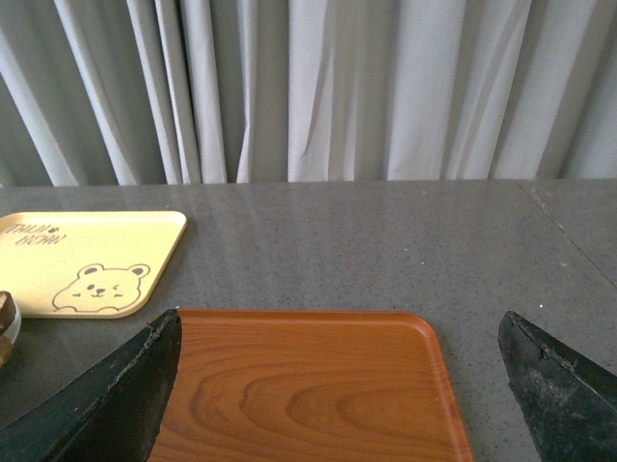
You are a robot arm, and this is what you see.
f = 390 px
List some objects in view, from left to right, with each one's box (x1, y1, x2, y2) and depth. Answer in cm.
- yellow bear tray: [0, 211, 186, 319]; 52.1 cm
- brown and white object: [0, 291, 21, 368]; 36.9 cm
- gray curtain: [0, 0, 617, 186]; 63.1 cm
- brown wooden tray: [150, 310, 473, 462]; 35.9 cm

